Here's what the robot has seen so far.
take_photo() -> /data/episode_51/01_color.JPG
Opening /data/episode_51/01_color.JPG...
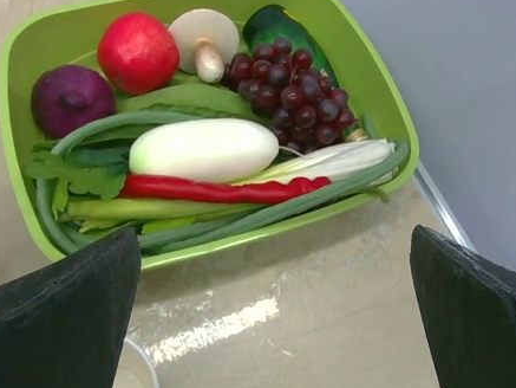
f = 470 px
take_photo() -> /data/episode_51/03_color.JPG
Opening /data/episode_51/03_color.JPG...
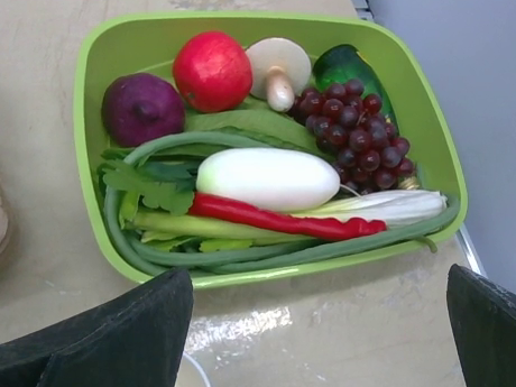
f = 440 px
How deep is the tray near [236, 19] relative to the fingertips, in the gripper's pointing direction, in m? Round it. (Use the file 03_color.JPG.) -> 0.37
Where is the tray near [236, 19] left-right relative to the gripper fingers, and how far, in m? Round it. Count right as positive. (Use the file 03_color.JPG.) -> -0.09
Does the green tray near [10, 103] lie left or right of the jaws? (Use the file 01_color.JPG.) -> left
